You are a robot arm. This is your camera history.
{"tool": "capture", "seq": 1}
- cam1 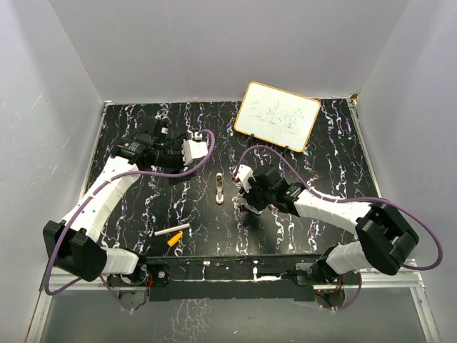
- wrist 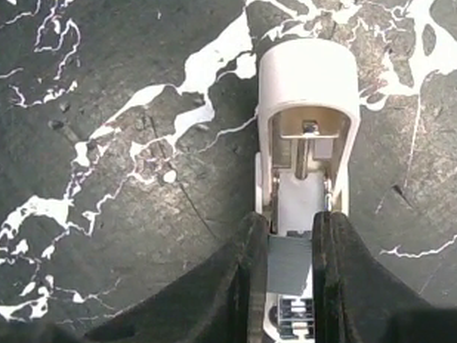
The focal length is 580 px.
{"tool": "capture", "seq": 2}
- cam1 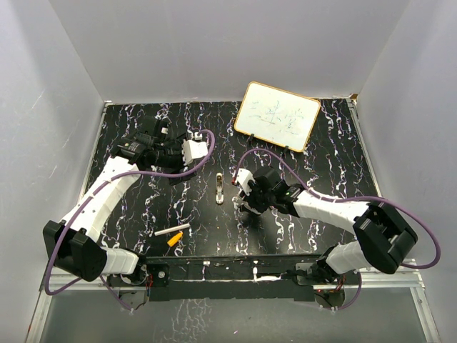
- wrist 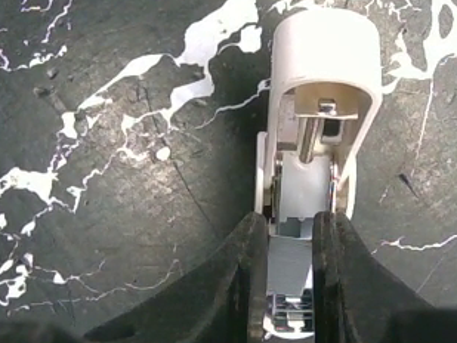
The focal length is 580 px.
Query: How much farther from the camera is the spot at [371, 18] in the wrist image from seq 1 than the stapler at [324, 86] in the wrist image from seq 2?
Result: 0.068 metres
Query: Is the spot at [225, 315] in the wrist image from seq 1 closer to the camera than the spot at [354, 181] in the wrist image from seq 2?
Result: yes
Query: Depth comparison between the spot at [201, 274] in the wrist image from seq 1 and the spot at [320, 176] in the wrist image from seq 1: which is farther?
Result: the spot at [320, 176] in the wrist image from seq 1
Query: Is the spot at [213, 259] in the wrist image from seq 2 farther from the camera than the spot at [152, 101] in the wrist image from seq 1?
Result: no
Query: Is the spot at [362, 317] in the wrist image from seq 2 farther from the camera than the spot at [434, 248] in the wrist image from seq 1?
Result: no
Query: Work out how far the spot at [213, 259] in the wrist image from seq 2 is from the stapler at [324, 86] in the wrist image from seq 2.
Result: ~0.039 metres
